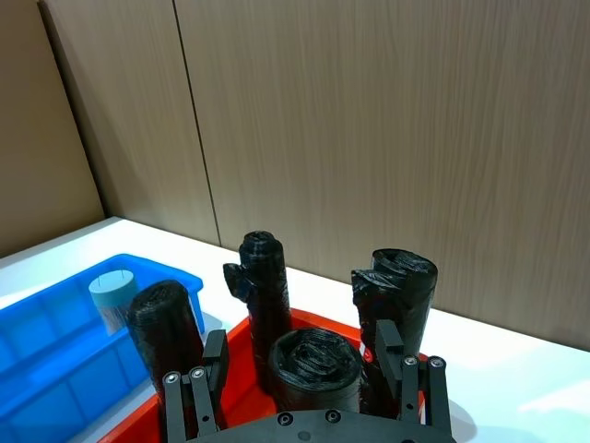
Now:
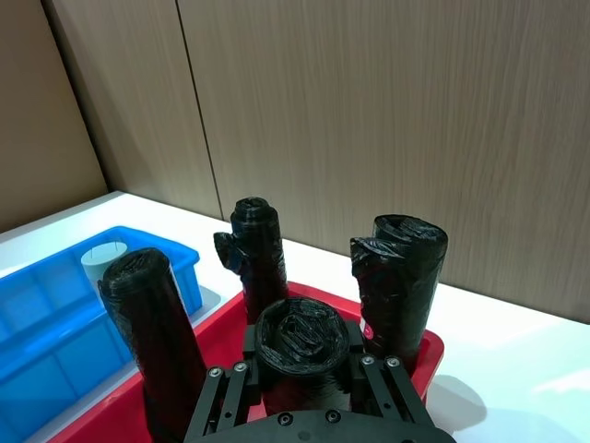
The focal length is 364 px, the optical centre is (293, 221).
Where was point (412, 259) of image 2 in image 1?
[407, 290]
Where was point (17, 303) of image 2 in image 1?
[23, 330]
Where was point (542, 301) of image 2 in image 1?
[525, 324]
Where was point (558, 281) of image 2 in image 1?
[538, 306]
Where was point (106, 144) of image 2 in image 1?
[105, 171]
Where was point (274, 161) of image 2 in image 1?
[272, 192]
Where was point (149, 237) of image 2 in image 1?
[153, 264]
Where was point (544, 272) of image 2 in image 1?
[525, 297]
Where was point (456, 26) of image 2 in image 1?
[440, 77]
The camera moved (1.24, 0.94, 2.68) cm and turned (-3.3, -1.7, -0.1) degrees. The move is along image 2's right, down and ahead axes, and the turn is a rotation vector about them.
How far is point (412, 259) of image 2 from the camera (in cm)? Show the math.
In image 1: (407, 290)
Lens distortion: small
With the camera's turn undone = (407, 290) rotated by (3.3, 1.7, 0.1) degrees = (418, 269)
Disparity in y = 269 - 259 = 10 px
Pixels from centre = 269 - 221 = 48 px
Depth = (focal length * move down - pixels from centre * move ahead) / disparity = (364 * 0.94 - 48 * 2.68) / 10 = (342.16 - 128.64) / 10 = 213.52 / 10 = 21.4 cm
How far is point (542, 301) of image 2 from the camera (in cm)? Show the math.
In image 1: (525, 324)
Lens distortion: small
With the camera's turn undone = (525, 324) rotated by (3.3, 1.7, 0.1) degrees = (537, 304)
Disparity in x = 537 - 542 = -5 px, too small to triangulate
Depth by eye: about 36.8 cm
